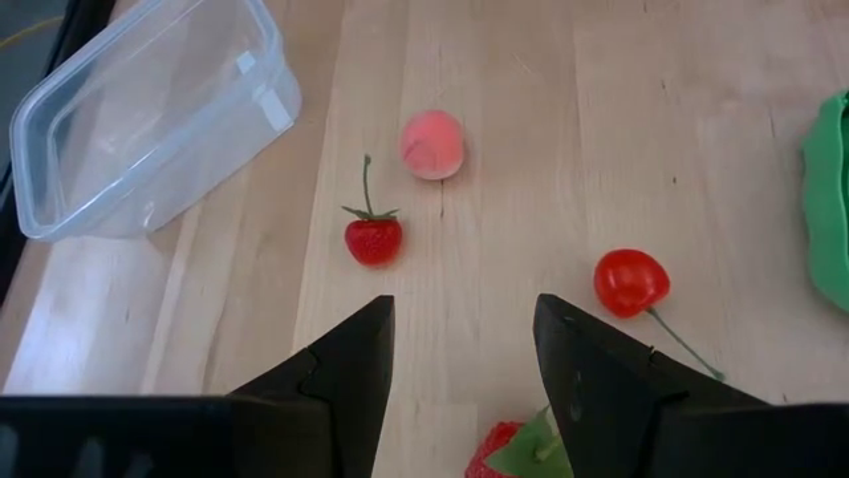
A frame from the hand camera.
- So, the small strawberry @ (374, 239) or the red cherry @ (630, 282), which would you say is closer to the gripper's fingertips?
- The red cherry
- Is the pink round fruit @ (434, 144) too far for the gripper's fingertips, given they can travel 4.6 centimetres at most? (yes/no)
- Yes
